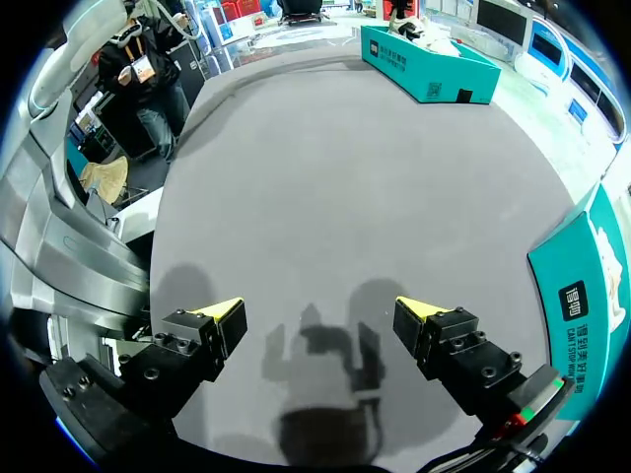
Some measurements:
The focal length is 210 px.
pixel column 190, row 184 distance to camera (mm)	352
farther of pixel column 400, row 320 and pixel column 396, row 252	pixel column 396, row 252
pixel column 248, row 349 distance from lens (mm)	212
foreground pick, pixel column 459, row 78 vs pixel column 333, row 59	pixel column 459, row 78
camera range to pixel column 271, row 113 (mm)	424
